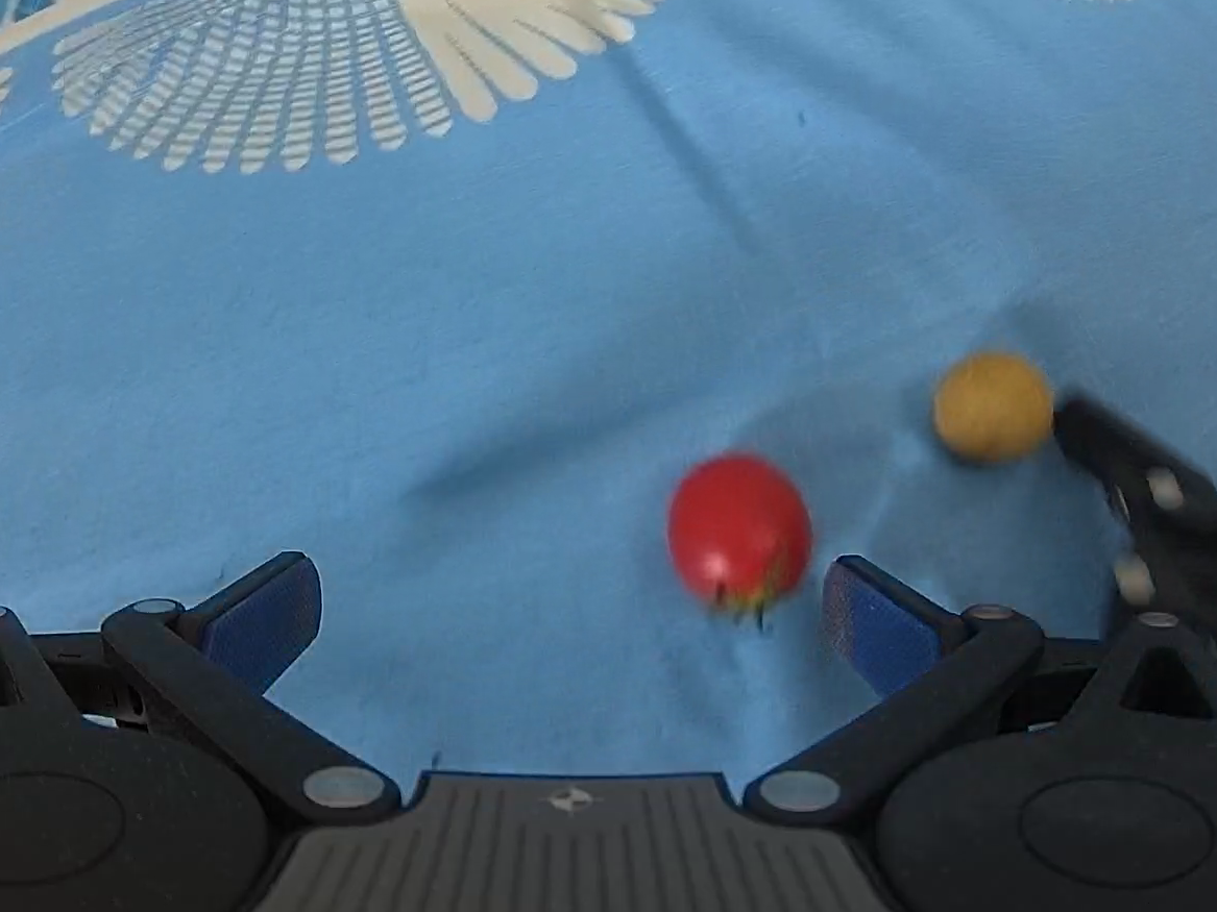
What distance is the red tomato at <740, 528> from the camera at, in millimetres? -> 145 millimetres
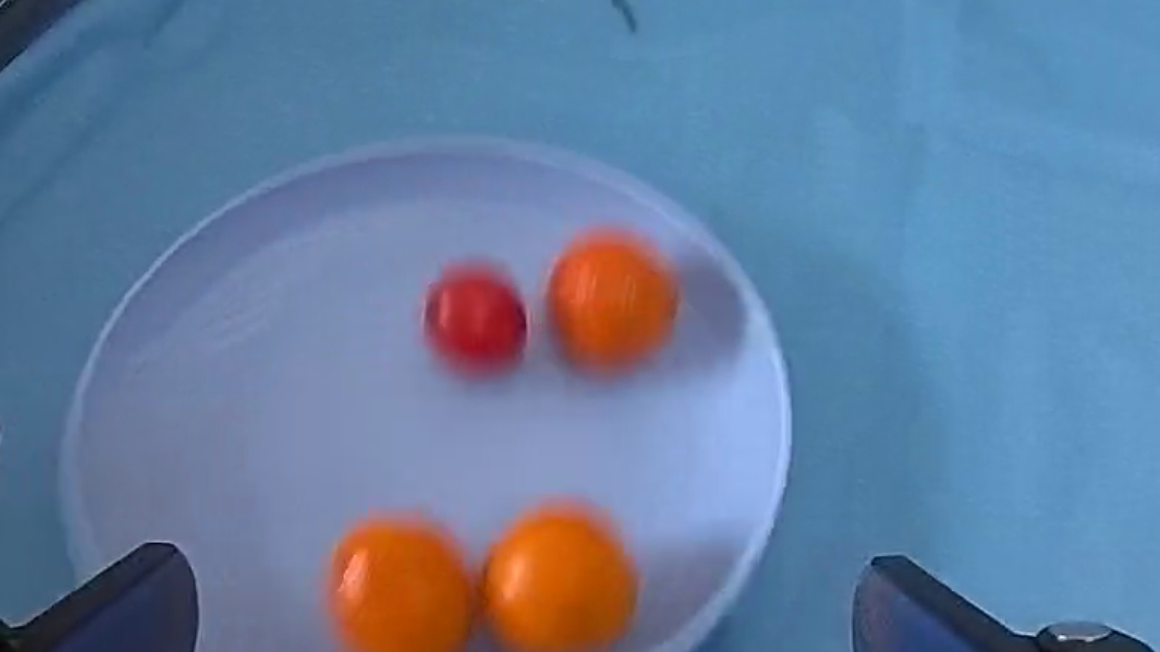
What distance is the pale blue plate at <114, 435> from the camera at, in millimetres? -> 304 millimetres
